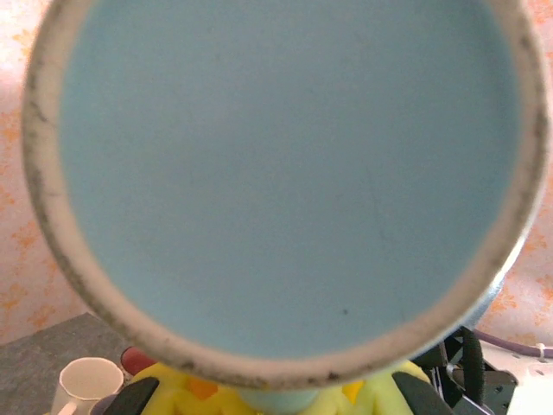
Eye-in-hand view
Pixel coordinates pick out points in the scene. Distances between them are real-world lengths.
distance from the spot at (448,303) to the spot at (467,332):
24.0 cm.
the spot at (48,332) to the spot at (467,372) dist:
77.5 cm.
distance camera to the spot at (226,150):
5.2 cm.
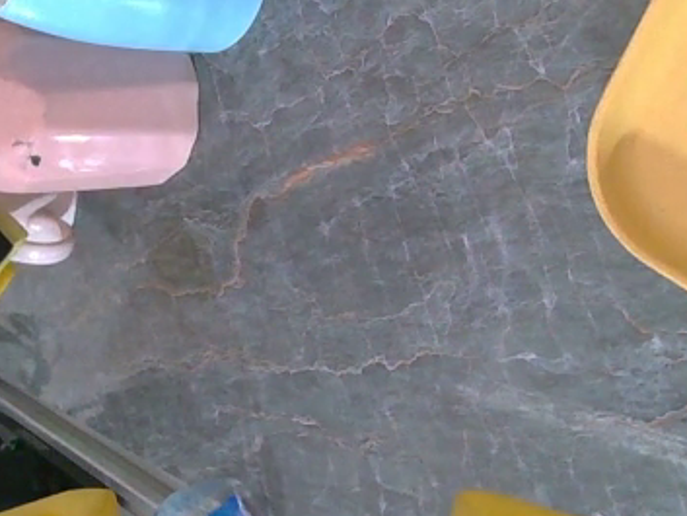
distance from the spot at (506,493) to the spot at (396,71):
15.8 cm.
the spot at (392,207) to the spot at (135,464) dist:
26.3 cm.
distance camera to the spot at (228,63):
34.3 cm.
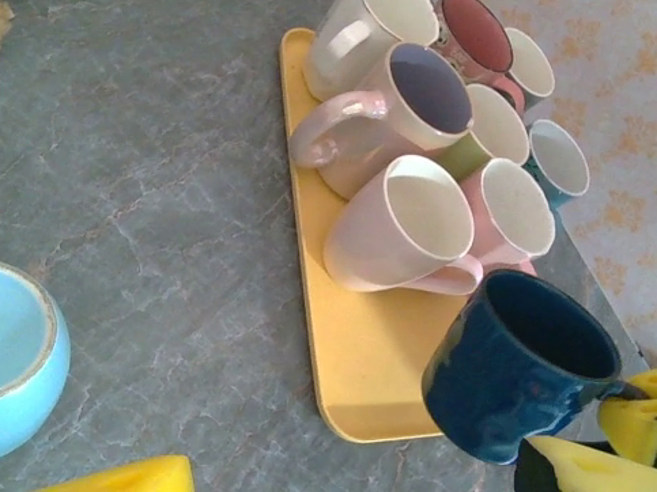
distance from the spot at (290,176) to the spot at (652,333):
55.0 cm.
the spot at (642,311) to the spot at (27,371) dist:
72.5 cm.
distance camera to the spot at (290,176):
45.2 cm.
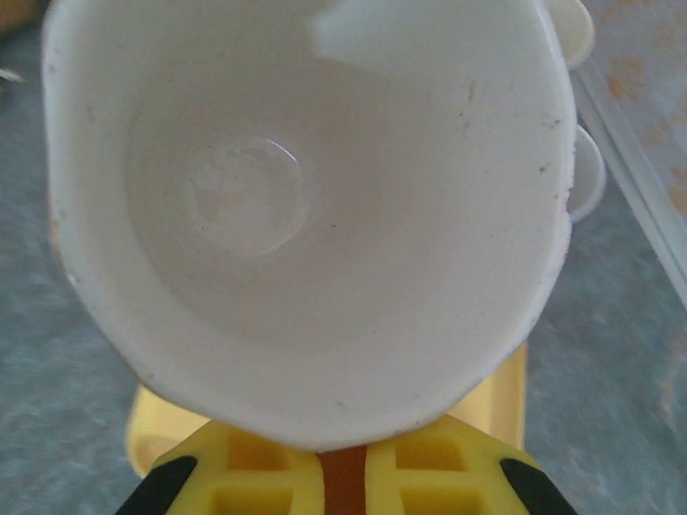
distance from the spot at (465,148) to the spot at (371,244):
3.4 cm.
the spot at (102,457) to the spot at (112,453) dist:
0.7 cm.
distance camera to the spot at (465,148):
9.1 cm.
